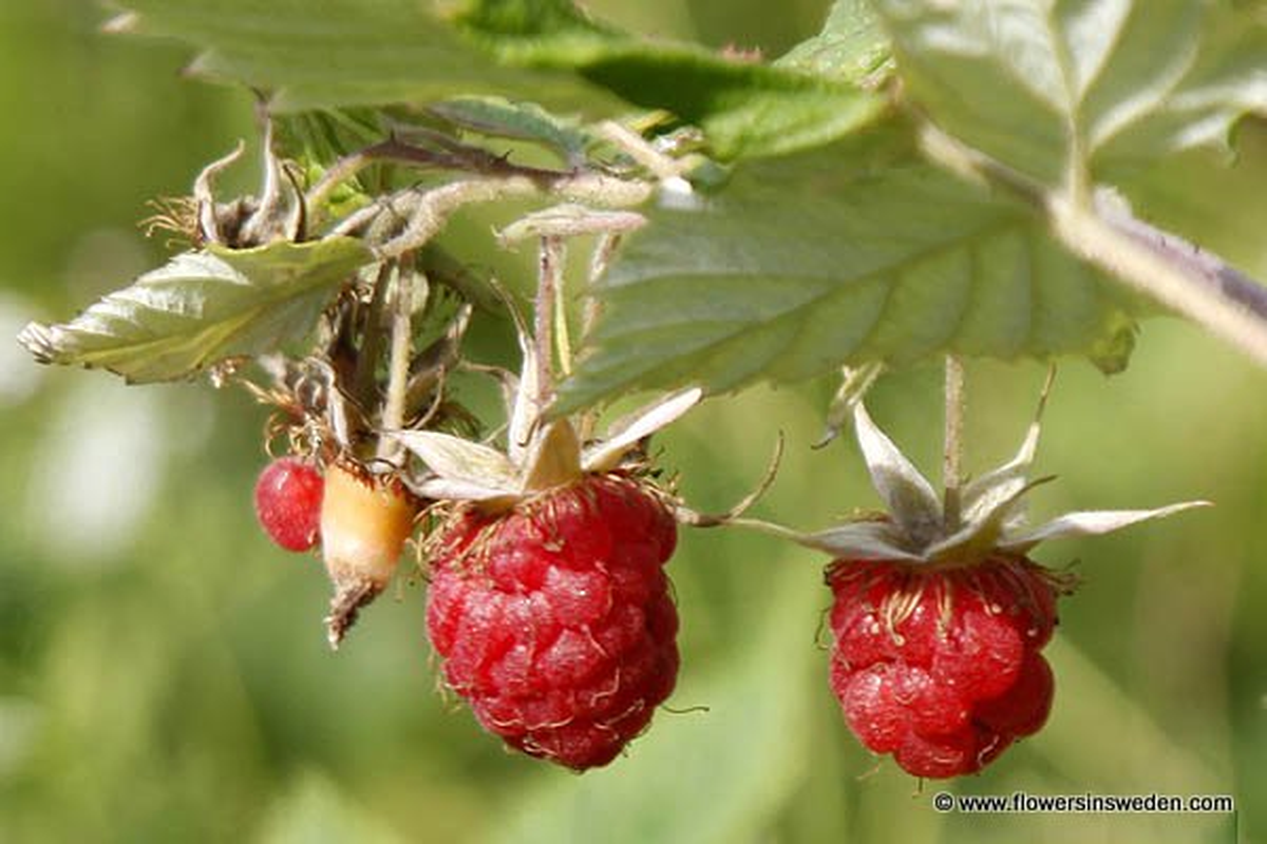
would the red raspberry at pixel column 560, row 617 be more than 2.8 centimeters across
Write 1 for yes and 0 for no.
0
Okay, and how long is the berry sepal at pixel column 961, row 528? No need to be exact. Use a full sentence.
In real life, the berry sepal at pixel column 961, row 528 is about 3 centimeters long.
